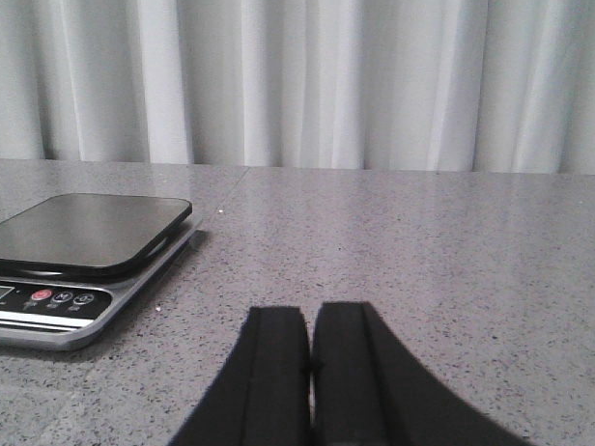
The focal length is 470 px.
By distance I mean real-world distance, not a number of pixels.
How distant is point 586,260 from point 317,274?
241 mm

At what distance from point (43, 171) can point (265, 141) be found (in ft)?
1.046

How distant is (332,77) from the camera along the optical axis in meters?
0.690

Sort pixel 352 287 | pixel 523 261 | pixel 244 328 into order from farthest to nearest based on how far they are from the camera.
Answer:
1. pixel 523 261
2. pixel 352 287
3. pixel 244 328

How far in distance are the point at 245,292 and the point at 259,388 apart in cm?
29.2

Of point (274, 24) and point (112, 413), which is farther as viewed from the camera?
point (274, 24)

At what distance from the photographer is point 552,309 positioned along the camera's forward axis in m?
0.349

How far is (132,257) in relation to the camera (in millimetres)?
340

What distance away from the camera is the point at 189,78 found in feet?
2.321

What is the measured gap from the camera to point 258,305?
1.140 ft

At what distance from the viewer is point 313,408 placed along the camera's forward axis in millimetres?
85

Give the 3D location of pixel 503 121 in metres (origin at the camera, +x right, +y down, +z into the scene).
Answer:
(0.303, -0.150, 0.698)

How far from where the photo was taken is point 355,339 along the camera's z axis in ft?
0.304

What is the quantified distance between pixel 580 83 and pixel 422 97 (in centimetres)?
22.0

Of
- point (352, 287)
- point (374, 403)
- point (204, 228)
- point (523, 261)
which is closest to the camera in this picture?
point (374, 403)

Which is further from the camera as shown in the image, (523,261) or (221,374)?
(523,261)

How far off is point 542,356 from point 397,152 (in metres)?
0.469

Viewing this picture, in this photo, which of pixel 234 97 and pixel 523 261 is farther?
pixel 234 97

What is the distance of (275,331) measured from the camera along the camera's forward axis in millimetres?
94

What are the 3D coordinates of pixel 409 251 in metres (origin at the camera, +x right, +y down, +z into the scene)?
(0.103, 0.026, 0.440)

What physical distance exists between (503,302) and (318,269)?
0.145 metres

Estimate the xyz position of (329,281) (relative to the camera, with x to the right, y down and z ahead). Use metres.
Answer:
(0.026, 0.047, 0.386)

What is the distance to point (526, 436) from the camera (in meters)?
0.240
